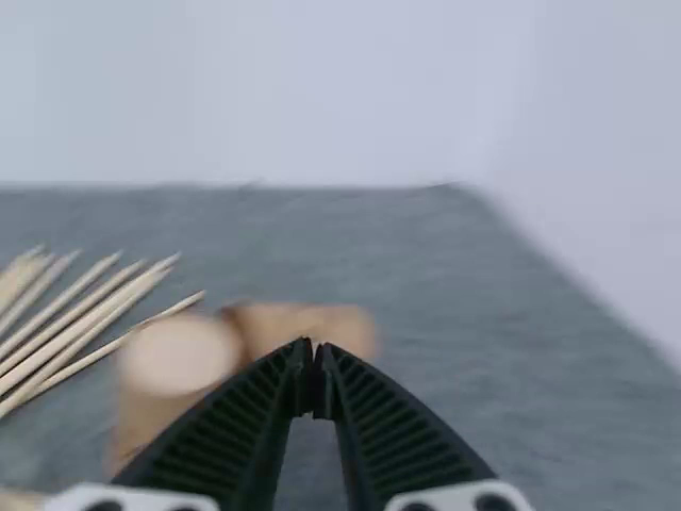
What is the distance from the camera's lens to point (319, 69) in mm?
519

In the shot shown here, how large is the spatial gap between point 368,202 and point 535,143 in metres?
0.241

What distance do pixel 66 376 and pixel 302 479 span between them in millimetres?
154

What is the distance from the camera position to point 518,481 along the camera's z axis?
293mm

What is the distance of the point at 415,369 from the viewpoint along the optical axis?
34.5cm

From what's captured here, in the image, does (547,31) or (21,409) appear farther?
(547,31)

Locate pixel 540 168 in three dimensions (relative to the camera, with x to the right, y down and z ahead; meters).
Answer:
(0.249, -0.103, 0.589)

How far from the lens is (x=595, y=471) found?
30.7 centimetres

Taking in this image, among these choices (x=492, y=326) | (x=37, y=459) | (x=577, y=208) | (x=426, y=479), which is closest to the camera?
(x=426, y=479)

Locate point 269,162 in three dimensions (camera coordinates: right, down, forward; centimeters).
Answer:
(-7.5, -10.6, 56.2)

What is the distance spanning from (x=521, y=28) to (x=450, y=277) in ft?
1.069

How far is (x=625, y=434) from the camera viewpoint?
13.11 inches

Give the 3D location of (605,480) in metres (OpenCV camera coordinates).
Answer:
(0.170, 0.142, 0.303)

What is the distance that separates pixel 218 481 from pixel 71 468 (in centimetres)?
22.5

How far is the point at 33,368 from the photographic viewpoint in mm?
285

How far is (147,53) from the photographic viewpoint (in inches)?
17.97

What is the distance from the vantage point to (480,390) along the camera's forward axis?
0.342 meters

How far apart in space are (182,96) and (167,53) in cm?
4.1

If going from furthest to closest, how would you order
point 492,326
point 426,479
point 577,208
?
point 577,208 → point 492,326 → point 426,479

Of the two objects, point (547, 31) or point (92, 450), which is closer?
point (92, 450)

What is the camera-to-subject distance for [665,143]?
0.446 meters

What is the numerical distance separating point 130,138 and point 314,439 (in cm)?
36.4

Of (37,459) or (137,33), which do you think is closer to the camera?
(37,459)
